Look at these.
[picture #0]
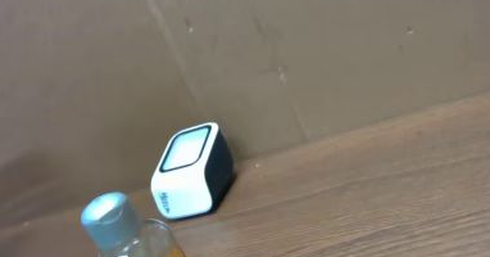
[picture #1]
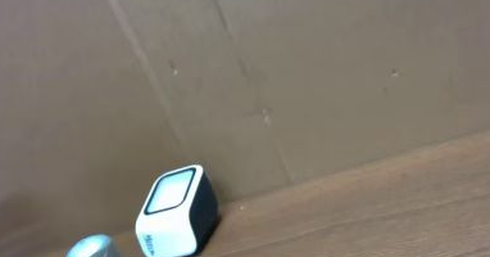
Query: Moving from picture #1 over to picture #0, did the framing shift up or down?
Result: down
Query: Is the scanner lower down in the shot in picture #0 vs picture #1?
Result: no
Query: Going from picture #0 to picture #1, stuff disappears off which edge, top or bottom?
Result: bottom
